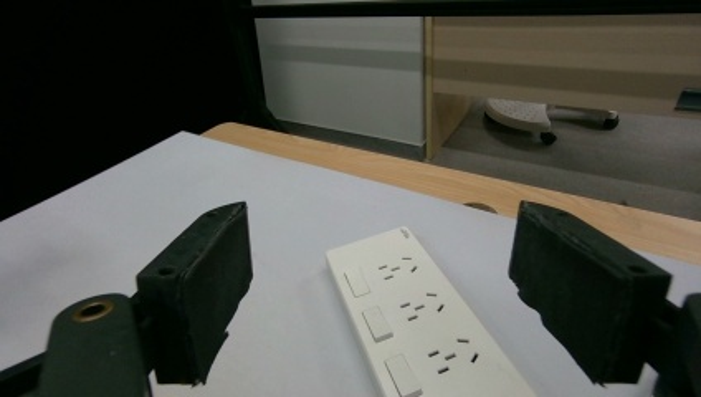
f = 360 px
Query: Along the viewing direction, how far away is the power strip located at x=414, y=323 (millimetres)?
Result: 263 millimetres
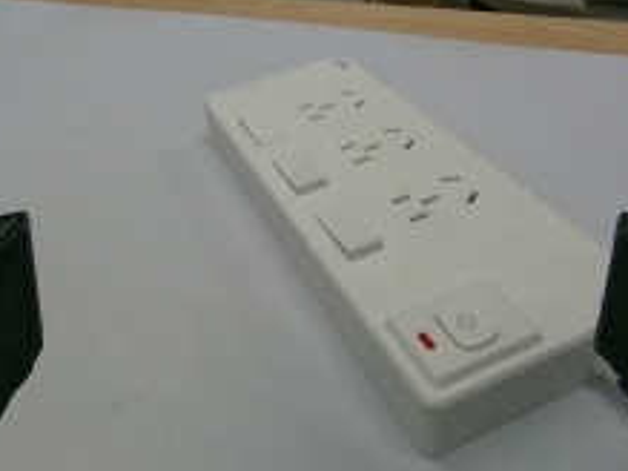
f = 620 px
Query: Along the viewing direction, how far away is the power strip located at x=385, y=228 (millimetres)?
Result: 232 millimetres
